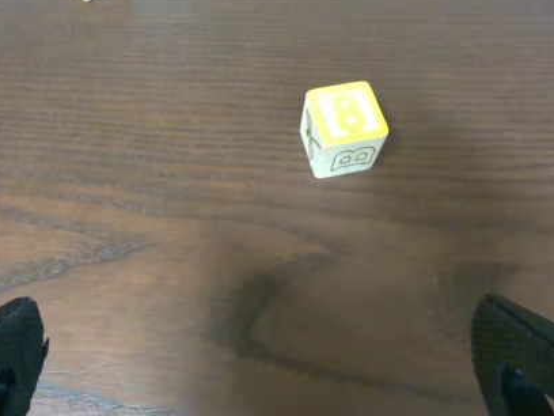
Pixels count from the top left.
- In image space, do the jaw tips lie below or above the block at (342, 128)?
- Below
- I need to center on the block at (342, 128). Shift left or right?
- Right
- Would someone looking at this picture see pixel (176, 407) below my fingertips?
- Yes
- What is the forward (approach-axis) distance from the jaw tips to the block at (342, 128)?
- 0.106 metres
